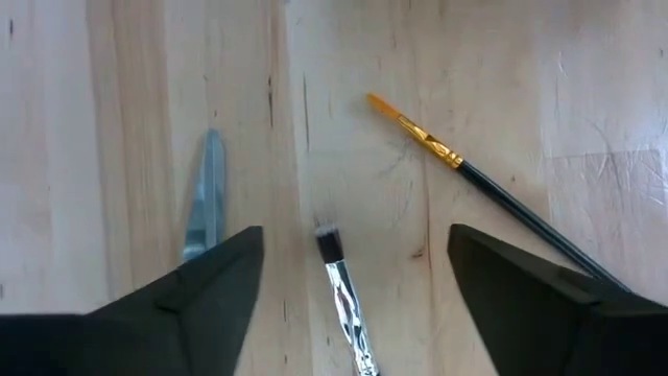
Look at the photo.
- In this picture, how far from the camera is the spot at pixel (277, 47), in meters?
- 0.124 meters
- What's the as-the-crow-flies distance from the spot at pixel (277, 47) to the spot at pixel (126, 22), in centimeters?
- 5.6 centimeters
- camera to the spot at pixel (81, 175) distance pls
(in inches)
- 4.8 inches
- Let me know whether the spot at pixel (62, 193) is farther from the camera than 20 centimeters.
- no
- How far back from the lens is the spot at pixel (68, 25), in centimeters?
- 12.3 centimeters
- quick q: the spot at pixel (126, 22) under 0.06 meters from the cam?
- no
